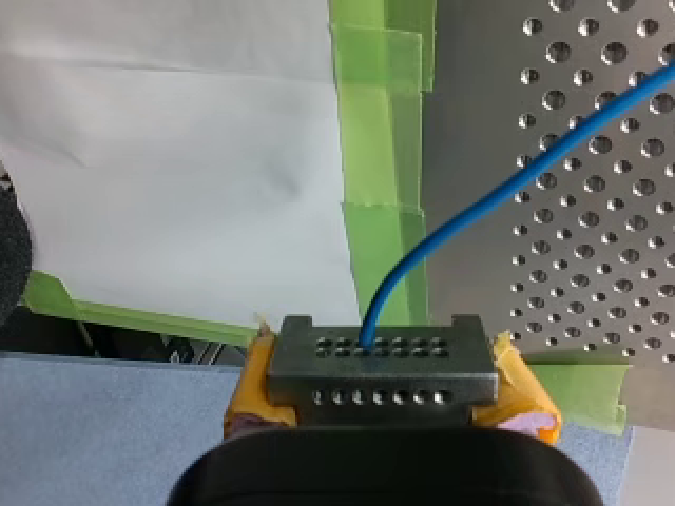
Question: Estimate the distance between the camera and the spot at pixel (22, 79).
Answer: 37.9 cm.

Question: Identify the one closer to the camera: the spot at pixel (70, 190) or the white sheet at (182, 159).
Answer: The white sheet at (182, 159).

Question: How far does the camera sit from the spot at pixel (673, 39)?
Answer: 22.8 cm.

